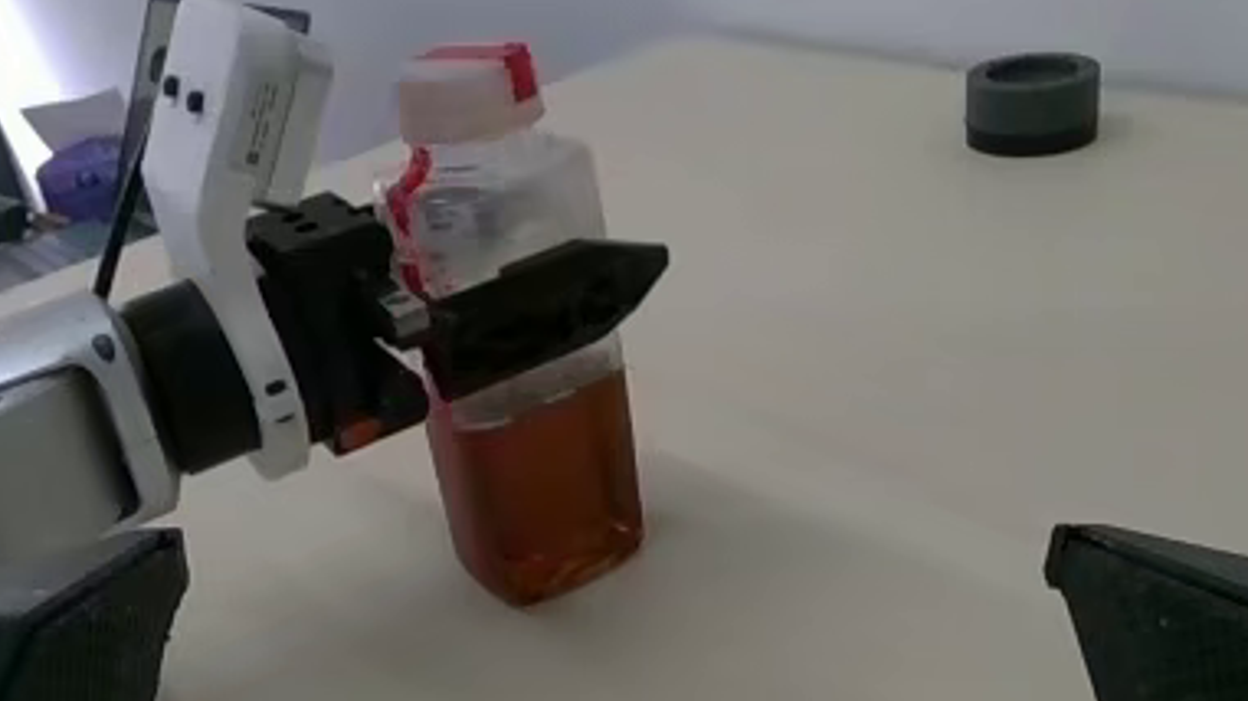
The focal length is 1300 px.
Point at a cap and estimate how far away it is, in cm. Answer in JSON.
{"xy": [463, 90], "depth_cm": 32.1}
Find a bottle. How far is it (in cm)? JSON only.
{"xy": [538, 450], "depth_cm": 35.5}
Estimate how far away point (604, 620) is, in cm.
36.8
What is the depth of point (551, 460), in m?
0.359
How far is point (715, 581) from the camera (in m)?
0.376
